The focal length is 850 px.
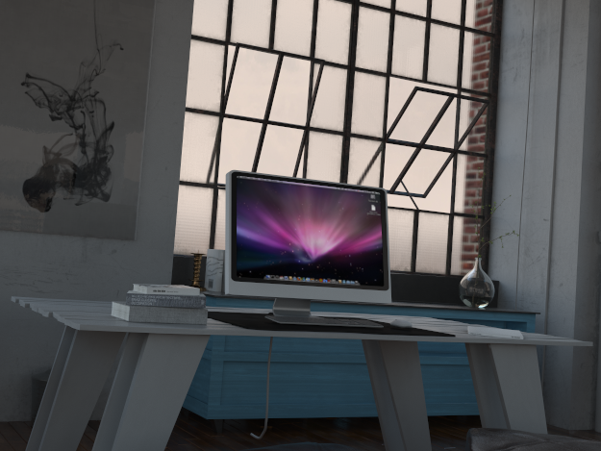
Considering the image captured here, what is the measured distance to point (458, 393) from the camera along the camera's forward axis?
522 cm

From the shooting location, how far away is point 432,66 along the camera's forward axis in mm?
6072

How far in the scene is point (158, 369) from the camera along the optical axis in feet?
8.65

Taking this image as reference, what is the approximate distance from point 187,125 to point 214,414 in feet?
5.79

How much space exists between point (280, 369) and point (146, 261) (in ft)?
3.10

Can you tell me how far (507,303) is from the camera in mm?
6073

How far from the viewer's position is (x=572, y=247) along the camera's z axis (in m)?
5.60

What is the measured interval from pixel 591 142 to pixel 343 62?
66.6 inches

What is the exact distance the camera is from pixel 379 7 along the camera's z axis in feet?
19.1

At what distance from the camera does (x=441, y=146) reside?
20.0 ft

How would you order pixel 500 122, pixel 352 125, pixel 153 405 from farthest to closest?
1. pixel 500 122
2. pixel 352 125
3. pixel 153 405

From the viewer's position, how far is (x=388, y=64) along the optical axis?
5.89m

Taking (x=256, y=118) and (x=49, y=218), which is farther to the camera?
(x=256, y=118)

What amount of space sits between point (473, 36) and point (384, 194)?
10.2ft

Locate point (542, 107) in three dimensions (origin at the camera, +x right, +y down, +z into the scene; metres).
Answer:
(1.66, -0.81, 5.92)

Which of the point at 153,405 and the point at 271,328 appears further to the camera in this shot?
the point at 271,328

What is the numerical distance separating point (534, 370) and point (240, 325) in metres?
1.26

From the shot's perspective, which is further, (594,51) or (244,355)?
(594,51)

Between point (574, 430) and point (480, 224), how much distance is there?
1560mm

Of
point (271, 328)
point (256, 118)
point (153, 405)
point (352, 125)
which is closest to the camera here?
point (153, 405)

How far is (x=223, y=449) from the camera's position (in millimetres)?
4126

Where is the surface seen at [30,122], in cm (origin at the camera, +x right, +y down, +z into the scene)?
(-141, -54, 436)

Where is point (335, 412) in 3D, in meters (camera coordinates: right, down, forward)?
(0.19, 1.03, 4.79)
